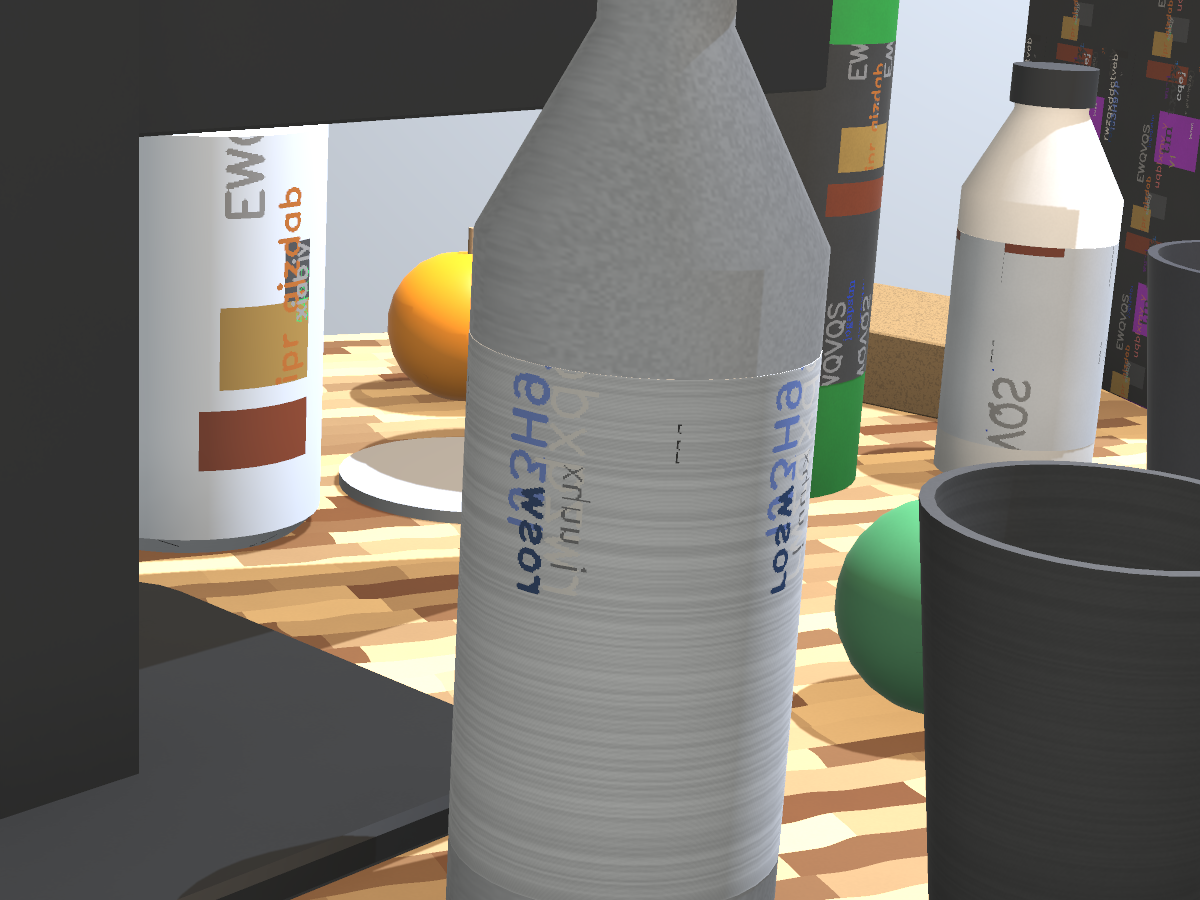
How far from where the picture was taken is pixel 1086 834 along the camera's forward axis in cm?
40.0

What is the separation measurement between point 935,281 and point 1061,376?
285.2 cm

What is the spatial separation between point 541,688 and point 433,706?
12.0 cm

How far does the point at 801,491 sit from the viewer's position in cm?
41.3

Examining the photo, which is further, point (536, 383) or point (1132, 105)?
point (1132, 105)

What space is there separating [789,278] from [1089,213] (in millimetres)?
383

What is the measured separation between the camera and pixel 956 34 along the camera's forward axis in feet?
11.380

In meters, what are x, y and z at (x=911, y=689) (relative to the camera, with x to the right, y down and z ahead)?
(0.078, 0.060, 0.541)

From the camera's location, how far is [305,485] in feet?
2.194

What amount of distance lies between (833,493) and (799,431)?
0.351 m

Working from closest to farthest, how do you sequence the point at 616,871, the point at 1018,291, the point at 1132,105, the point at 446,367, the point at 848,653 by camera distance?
the point at 616,871
the point at 848,653
the point at 1018,291
the point at 446,367
the point at 1132,105

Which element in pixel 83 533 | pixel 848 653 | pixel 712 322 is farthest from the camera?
pixel 848 653

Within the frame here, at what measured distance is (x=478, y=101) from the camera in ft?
1.791

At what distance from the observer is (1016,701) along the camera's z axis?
39.7 centimetres

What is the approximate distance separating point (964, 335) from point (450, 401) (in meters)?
0.205

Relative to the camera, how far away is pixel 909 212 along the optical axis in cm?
355.8

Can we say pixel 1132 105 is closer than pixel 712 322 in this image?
No

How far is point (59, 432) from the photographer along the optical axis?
44.0 cm

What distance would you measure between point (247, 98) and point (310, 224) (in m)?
0.157

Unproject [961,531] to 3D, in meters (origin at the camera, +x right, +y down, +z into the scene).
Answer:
(0.067, 0.015, 0.399)

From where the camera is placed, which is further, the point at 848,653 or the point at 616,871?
the point at 848,653

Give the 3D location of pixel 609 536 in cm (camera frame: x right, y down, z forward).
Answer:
(0.2, 1.6, 39.5)

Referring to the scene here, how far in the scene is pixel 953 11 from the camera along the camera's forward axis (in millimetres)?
3461
